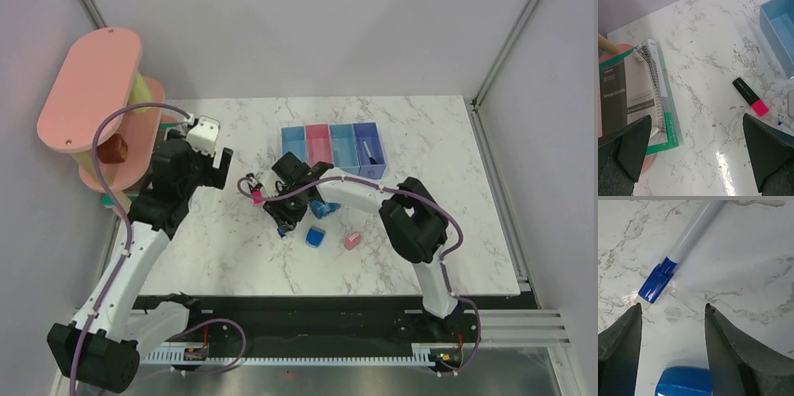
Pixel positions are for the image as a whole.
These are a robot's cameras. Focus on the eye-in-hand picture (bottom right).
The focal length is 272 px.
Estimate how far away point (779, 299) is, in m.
0.174
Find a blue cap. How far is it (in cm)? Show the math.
Location: (655, 284)
Opposite edges: (644, 298), (671, 261)
Span in the image = √((671 - 644)² + (298 - 261)²) = 46 px
Physical span ≈ 3.3 cm
Distance = focal length · physical span / span in the image = 272 · 3.3 / 46 = 19.5 cm
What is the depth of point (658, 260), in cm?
18.4
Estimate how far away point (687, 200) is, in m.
0.167
